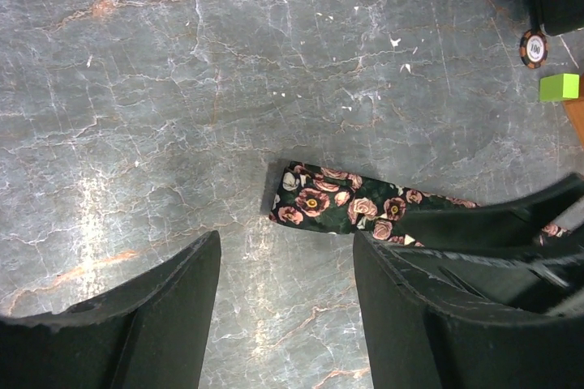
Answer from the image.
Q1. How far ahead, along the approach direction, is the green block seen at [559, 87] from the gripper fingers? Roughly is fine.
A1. 0.24 metres

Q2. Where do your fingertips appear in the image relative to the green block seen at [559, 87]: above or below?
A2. Below

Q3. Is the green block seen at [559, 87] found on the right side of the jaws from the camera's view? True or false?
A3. True

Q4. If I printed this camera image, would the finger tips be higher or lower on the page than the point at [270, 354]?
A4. Higher

